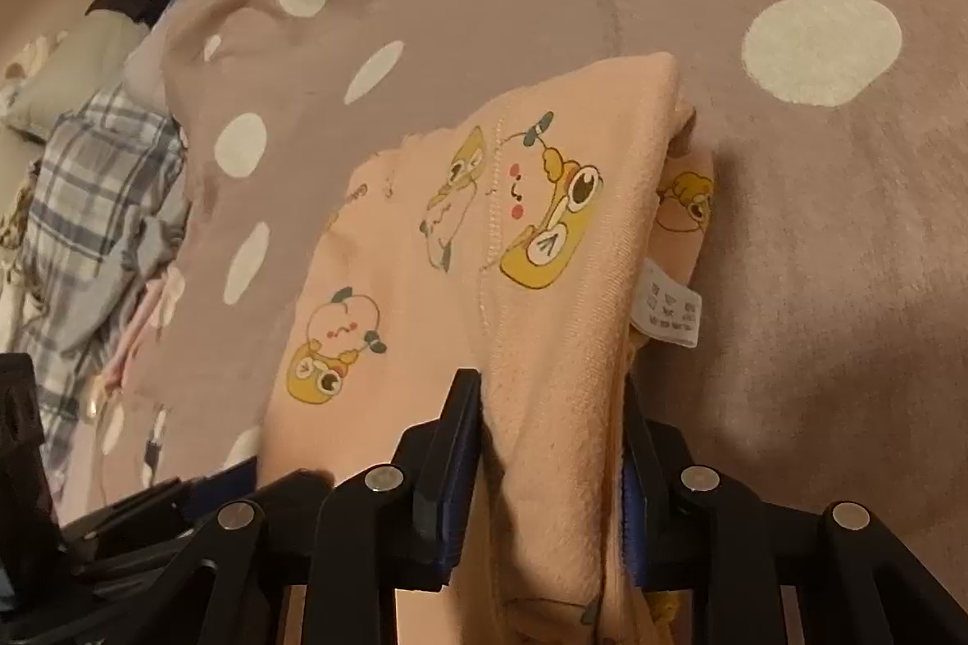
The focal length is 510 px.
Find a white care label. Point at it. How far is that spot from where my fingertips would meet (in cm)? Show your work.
Where the fingertips would meet: at (555, 395), depth ≈ 12.9 cm
White care label: at (666, 309), depth ≈ 11.9 cm
Ahead = object depth − fingertip depth = 11.9 − 12.9 = -1.0 cm
Right of the fingertips ≈ 2.7 cm
Down from the fingertips ≈ -2.4 cm
Straight-line distance = √(ahead² + right² + down²) = √((-1.0)² + 2.7² + (-2.4)²) = 3.7 cm
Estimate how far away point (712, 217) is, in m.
0.153
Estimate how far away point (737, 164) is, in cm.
15.8
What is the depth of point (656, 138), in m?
0.108
